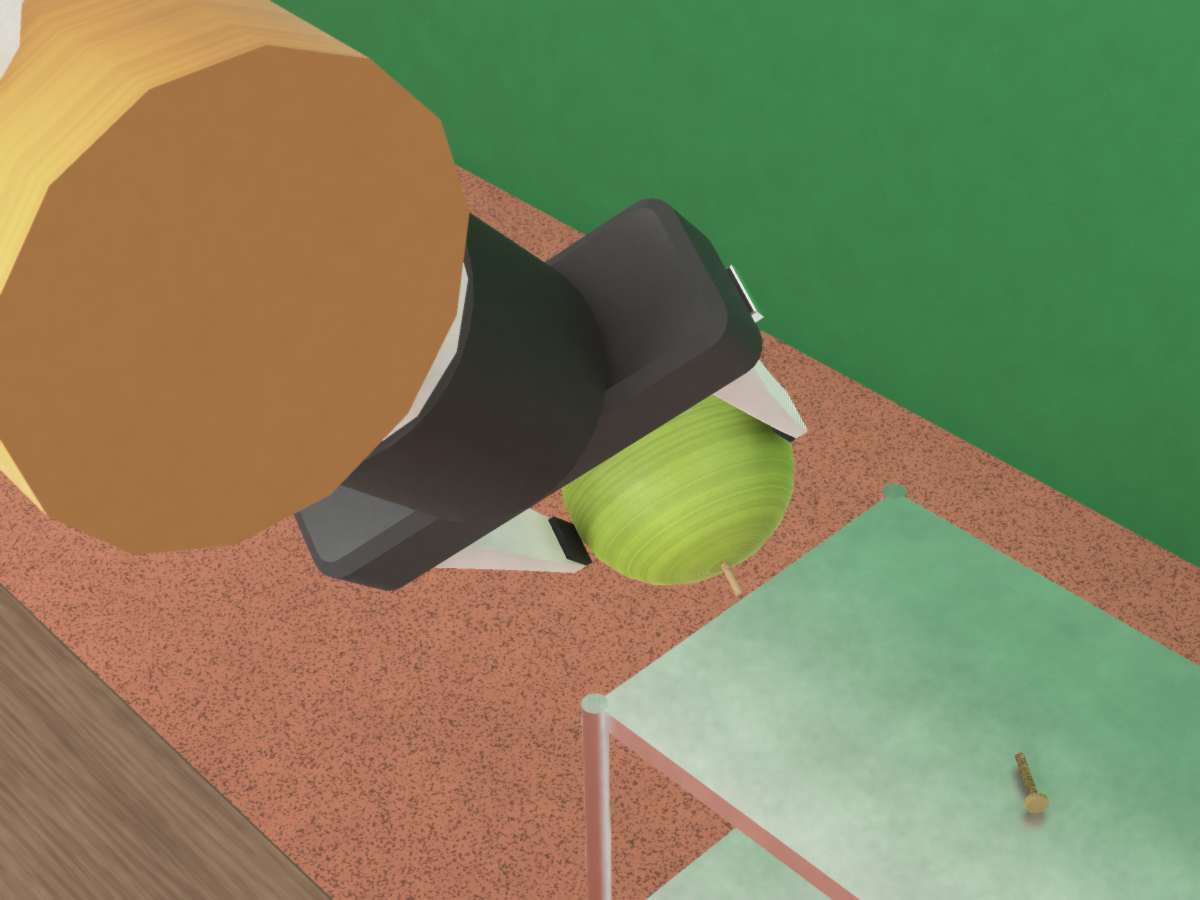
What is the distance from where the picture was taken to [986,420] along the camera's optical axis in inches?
102.38

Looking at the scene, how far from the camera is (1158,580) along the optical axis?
2422 millimetres

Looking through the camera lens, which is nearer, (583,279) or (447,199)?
(447,199)

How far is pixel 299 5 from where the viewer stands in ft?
11.143

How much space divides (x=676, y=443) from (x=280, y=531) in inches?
80.48

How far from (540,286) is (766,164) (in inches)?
91.89

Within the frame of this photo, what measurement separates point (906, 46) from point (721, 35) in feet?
1.070

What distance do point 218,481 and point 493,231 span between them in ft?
0.384

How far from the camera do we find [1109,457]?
8.092ft

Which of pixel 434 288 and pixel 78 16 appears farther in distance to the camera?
pixel 434 288

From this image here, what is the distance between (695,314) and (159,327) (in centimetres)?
17.0

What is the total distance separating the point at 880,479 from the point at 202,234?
2.356 meters

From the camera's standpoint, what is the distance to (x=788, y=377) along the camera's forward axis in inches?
109.10

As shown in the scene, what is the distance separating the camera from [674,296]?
1.396ft

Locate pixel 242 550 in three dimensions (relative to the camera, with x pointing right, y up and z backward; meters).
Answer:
(-0.462, -0.130, -2.493)

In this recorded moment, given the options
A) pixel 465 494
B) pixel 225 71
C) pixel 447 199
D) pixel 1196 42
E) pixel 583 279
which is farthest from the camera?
pixel 1196 42

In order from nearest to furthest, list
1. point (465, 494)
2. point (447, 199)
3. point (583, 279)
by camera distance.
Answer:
point (447, 199)
point (465, 494)
point (583, 279)

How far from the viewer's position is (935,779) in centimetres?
119.4

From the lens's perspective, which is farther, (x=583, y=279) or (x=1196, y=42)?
(x=1196, y=42)

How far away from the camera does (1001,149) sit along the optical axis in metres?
2.369

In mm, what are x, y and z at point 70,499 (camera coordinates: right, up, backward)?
(-76, -7, -278)

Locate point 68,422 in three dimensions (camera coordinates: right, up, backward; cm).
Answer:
(-7.5, 0.4, -27.2)

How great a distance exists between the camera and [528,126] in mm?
3061
